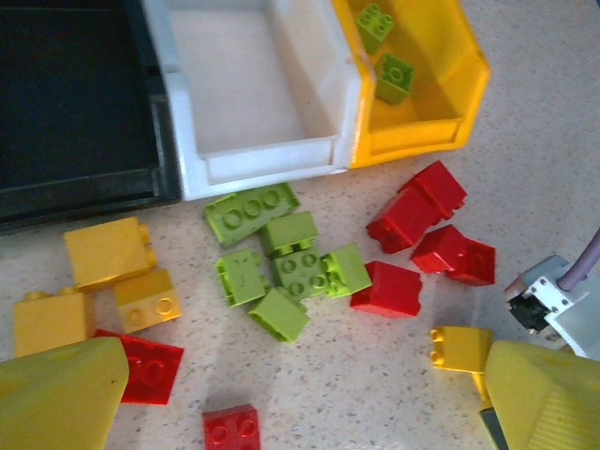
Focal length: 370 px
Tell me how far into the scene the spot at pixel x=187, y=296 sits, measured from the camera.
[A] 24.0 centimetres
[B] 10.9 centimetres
A
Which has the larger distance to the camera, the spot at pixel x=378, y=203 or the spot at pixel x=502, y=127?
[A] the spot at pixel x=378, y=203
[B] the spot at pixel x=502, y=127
B
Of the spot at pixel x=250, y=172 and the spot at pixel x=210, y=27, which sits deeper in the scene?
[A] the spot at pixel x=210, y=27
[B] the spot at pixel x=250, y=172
A
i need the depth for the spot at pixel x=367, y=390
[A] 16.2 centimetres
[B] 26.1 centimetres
B
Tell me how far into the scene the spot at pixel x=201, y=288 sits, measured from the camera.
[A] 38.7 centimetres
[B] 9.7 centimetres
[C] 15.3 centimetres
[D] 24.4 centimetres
D
